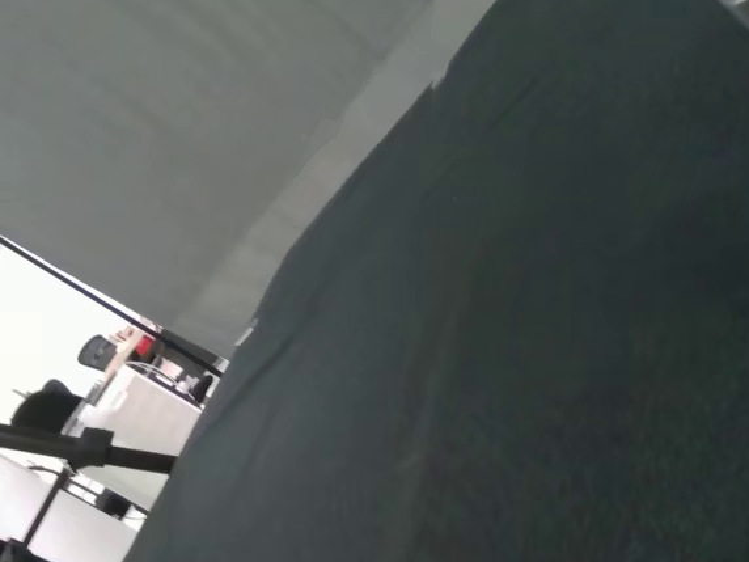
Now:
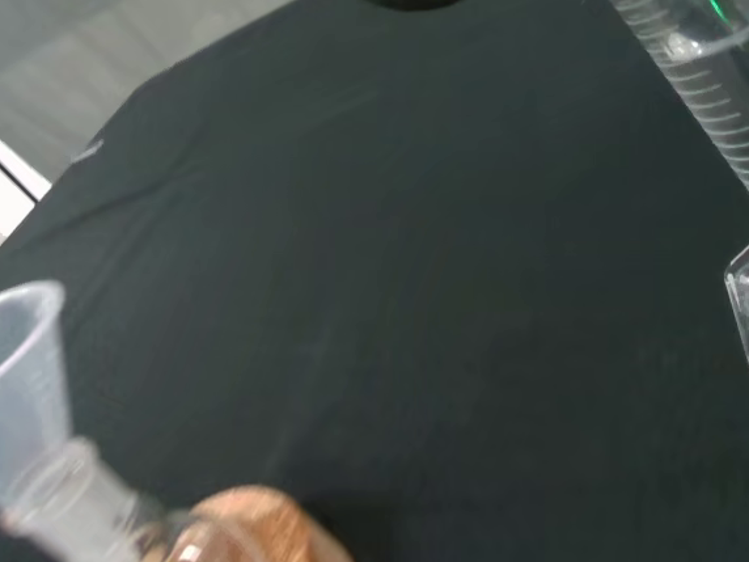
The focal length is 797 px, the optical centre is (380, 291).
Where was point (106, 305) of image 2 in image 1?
[251, 475]
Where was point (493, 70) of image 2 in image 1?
[557, 104]
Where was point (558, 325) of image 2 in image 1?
[655, 348]
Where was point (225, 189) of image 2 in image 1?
[341, 323]
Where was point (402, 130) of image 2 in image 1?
[481, 201]
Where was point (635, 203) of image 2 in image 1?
[722, 170]
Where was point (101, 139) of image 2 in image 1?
[256, 318]
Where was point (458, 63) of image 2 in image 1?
[526, 114]
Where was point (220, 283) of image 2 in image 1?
[335, 420]
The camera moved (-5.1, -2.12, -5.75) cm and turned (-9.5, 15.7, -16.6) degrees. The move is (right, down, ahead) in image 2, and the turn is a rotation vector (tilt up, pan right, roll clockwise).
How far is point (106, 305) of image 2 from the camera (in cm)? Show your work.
Same point in image 1: (251, 475)
Lens distortion: small
Without the rotation = (251, 475) rotated by (9.5, -15.7, 16.6) degrees = (-15, 271)
Parallax in x = -15 − 106 = -121 px
Pixels from centre = -15 − 380 = -395 px
Depth = (focal length × move right − pixels from centre × move ahead) / parallax = (797 × (-5.1) − (-395) × (-5.75)) / (-121) = (-4064.7 − 2271.25) / (-121) = -6335.95 / (-121) = 52.4 cm
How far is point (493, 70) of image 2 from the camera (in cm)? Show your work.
Same point in image 1: (557, 104)
Lens distortion: small
Without the rotation = (557, 104) rotated by (9.5, -15.7, 16.6) degrees = (407, -4)
Parallax in x = 407 − 493 = -86 px
Pixels from centre = 407 − 380 = 27 px
Depth = (focal length × move right − pixels from centre × move ahead) / parallax = (797 × (-5.1) − 27 × (-5.75)) / (-86) = (-4064.7 − (-155.25)) / (-86) = -3909.45 / (-86) = 45.5 cm
